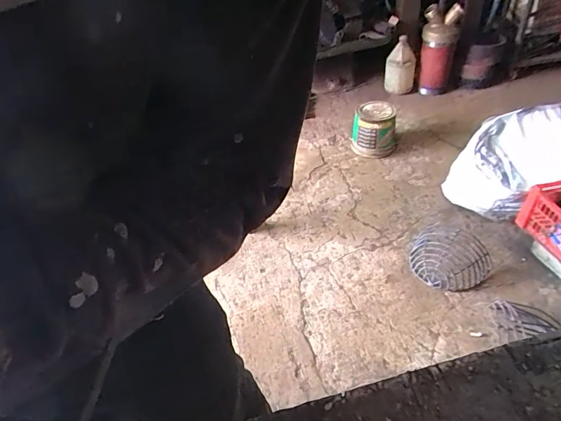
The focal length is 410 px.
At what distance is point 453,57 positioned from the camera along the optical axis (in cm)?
191.2

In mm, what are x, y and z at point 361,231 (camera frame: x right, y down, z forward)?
(299, 77, 1500)

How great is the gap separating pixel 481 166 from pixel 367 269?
0.492 metres

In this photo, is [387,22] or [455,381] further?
[387,22]

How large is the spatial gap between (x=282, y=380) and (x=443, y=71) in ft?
5.133

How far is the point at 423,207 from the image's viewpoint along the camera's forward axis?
1.542m

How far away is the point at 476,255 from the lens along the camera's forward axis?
1.299 meters

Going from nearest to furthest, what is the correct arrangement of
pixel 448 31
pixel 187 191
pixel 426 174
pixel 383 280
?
1. pixel 187 191
2. pixel 383 280
3. pixel 426 174
4. pixel 448 31

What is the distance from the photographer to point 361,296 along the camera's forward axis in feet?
4.218

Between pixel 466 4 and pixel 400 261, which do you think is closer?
pixel 400 261

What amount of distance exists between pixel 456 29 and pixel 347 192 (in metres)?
0.924

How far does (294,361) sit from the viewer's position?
114.5 cm

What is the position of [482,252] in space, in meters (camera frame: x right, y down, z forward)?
(0.642, 0.133, 1.297)

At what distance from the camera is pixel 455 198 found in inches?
57.71

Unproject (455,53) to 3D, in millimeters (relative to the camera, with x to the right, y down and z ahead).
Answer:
(828, -739, 1926)

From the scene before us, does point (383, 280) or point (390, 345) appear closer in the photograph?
point (390, 345)

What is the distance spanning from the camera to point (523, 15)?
1.880 m

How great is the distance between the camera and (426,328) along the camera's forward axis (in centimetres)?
119.4

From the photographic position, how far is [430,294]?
50.08 inches

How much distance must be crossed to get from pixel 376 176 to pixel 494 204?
0.528m

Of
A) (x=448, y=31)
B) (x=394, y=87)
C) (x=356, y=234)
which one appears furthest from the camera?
(x=394, y=87)

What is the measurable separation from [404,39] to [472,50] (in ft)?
1.139

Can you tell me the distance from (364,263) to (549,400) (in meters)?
1.248
